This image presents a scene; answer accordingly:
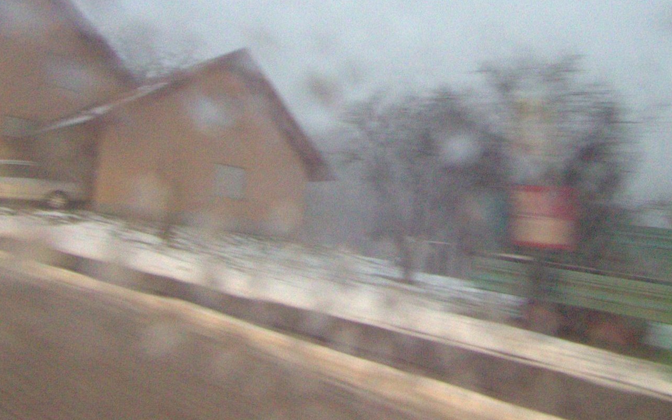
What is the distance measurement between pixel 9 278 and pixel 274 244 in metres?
12.8

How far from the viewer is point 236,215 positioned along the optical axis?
21.5 meters

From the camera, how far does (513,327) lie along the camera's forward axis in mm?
7791

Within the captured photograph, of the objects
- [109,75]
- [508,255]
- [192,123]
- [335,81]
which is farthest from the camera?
[109,75]

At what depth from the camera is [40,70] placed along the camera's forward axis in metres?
22.6

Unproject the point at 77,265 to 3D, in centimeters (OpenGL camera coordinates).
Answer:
(-414, -87, -903)

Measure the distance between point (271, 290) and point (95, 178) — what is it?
12250 mm

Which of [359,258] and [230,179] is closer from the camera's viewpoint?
[230,179]

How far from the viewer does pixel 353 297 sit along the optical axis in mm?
8504

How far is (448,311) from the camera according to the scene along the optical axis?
8649mm

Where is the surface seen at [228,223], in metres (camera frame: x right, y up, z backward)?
(-4.16, -0.52, -21.26)

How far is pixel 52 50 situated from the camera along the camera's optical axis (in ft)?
75.0

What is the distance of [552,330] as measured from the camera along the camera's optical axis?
735cm

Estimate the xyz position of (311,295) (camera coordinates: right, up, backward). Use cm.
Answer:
(-36, -127, -817)

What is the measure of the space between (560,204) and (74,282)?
6.84 metres

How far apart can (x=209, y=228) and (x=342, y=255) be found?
5408 mm

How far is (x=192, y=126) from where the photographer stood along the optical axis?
20.3 m

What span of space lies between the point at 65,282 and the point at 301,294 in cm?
334

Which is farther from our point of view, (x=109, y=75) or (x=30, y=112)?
(x=109, y=75)

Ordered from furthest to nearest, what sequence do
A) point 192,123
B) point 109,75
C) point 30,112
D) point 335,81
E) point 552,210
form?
point 109,75 → point 30,112 → point 192,123 → point 552,210 → point 335,81

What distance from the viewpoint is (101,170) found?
718 inches

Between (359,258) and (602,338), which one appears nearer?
(602,338)

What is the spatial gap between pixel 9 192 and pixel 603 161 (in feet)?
55.1
